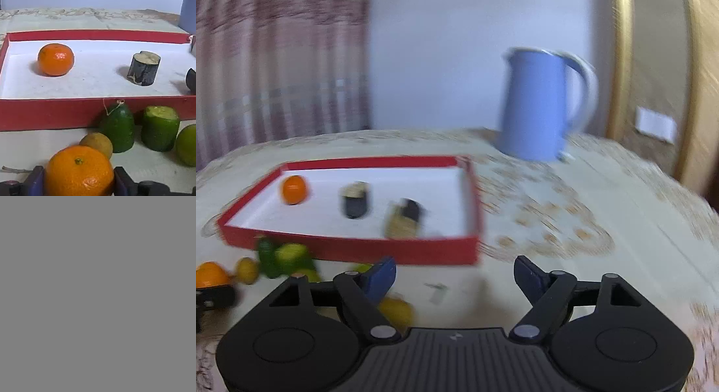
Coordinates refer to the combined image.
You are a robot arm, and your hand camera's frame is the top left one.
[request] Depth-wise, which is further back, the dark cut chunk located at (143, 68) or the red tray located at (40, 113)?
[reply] the dark cut chunk
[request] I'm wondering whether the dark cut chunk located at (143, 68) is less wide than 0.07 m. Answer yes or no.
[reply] yes
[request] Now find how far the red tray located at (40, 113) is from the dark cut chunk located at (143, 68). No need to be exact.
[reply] 14 cm
